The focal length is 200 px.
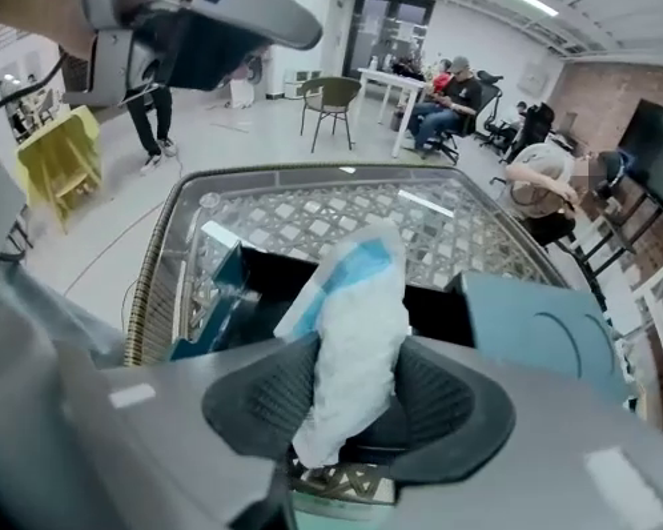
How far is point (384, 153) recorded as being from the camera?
1.85 meters

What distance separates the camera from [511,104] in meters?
2.39

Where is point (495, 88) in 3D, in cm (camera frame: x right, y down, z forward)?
(167.5, -181.4, 117.1)

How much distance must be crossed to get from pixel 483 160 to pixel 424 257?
3.46 meters

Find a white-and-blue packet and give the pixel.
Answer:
[354, 300]

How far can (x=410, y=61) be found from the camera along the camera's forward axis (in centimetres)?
171.8

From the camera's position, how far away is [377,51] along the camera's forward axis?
55.51 inches

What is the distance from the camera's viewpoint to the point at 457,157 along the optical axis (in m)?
1.99

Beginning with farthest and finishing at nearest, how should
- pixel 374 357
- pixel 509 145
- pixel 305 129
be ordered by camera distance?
pixel 509 145, pixel 305 129, pixel 374 357

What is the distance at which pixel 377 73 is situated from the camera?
1282 millimetres

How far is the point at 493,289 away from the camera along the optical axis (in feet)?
0.46

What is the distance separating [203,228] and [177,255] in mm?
51

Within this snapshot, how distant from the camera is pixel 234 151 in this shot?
1.61 metres

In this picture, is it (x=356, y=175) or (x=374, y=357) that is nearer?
(x=374, y=357)

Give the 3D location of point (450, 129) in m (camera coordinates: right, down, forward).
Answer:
(1.228, -1.406, 1.579)

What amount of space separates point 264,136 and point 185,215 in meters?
2.06

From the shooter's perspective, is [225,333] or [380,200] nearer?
[225,333]

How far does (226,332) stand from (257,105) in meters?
3.51
